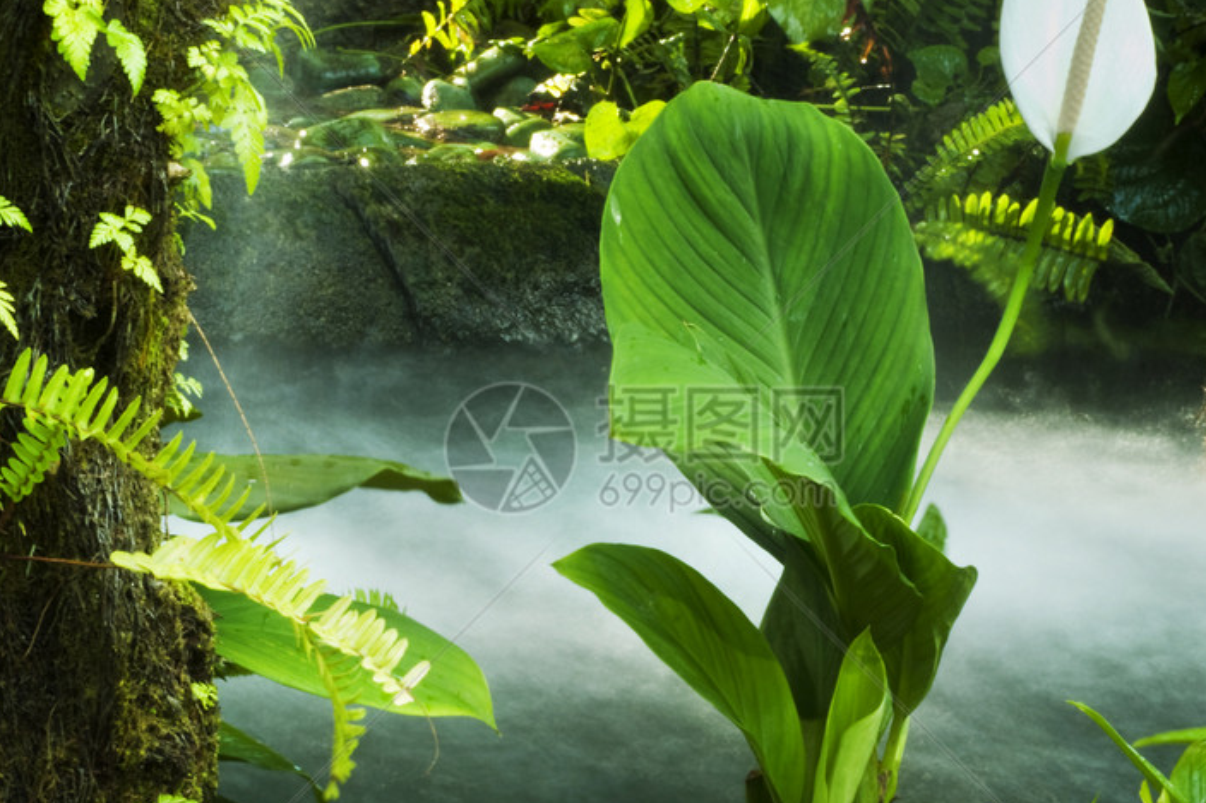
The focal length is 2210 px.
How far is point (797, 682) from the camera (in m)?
1.066
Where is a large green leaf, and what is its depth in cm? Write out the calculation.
Location: (766, 298)
Endpoints: (686, 93), (852, 500)
Span in pixels = sqrt((852 - 686)^2 + (500 - 93)^2) = 440 px
True span: about 20.9 cm
Depth = focal length * true span / span in pixels = 2210 * 20.9 / 440 = 105.0 cm
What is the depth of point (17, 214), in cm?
86.0
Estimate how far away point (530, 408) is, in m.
1.425
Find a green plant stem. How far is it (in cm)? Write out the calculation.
Location: (1003, 324)
Endpoints: (913, 517), (1069, 132)
Span in pixels = sqrt((1069 - 913)^2 + (517 - 132)^2) = 415 px
True span: about 19.3 cm
Depth = focal length * true span / span in pixels = 2210 * 19.3 / 415 = 102.8 cm
